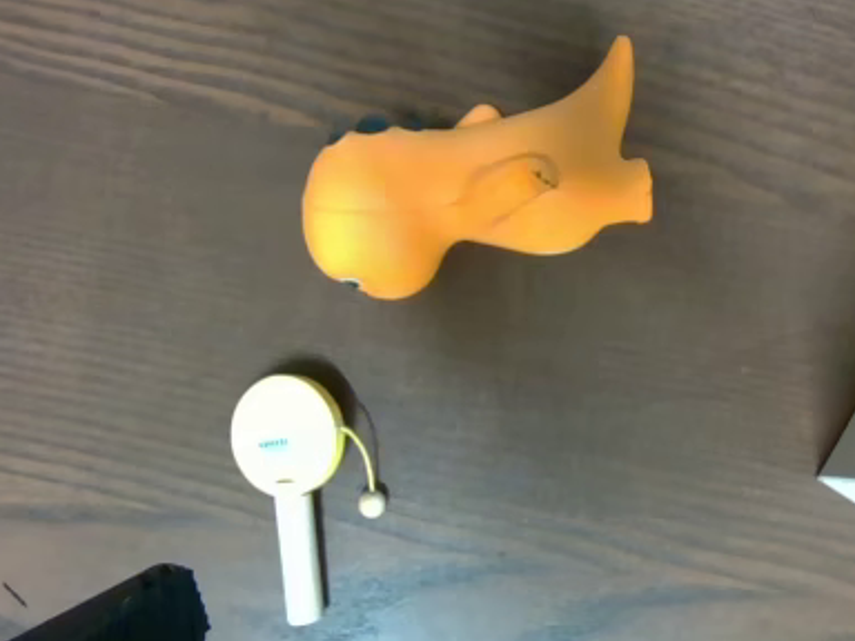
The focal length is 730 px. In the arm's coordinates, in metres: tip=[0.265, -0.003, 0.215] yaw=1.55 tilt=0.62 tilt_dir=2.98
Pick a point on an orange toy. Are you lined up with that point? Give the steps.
Orange toy: pixel (519, 181)
Going straight down, the gripper lands at: (478, 506)
Error right in the image ≈ 0.010 m
Error up in the image ≈ 0.118 m
Image right, in the arm's axes = (cos(yaw), sin(yaw)) = (cos(1.55), sin(1.55)) = (0.021, 1.000)
Image up, in the arm's axes = (-sin(yaw), cos(yaw)) = (-1.000, 0.021)
Move = error right · image right + error up · image up = 0.010 · (0.021, 1.000) + 0.118 · (-1.000, 0.021) = (-0.118, 0.012) m
Goal = tip + move = (0.265, -0.003) + (-0.118, 0.012) = (0.147, 0.009) m
Length of the move = √((-0.118)² + 0.012²) = 0.119 m
Lined up (within 0.02 m)? 0.119 ≥ 0.02, so no
